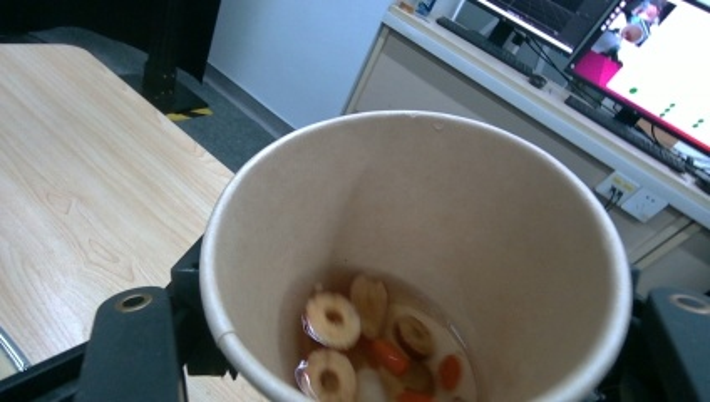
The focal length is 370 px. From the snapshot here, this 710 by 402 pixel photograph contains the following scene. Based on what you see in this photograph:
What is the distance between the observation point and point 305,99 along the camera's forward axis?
160.1 centimetres

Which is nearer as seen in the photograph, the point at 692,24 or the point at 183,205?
the point at 183,205

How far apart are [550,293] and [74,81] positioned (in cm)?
61.6

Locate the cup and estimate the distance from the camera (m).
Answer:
[401, 208], 0.126 m

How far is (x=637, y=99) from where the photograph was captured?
1.321 m

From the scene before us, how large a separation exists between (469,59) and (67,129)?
1146 mm

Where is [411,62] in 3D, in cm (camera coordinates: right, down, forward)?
(21.1, -51.0, 134.2)

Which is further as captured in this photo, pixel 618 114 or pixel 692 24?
pixel 618 114

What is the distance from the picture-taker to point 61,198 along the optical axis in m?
0.353

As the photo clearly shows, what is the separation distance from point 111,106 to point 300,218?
1.657 feet

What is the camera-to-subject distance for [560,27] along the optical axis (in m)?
1.403

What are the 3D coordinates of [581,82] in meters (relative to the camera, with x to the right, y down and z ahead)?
(0.882, -0.457, 1.399)

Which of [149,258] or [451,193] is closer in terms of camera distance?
[451,193]

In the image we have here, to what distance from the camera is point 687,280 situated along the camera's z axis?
44.98 inches

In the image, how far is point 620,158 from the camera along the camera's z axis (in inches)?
42.95

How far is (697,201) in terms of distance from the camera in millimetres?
1046

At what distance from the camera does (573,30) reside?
54.55 inches

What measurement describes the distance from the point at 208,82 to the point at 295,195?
77.58 inches
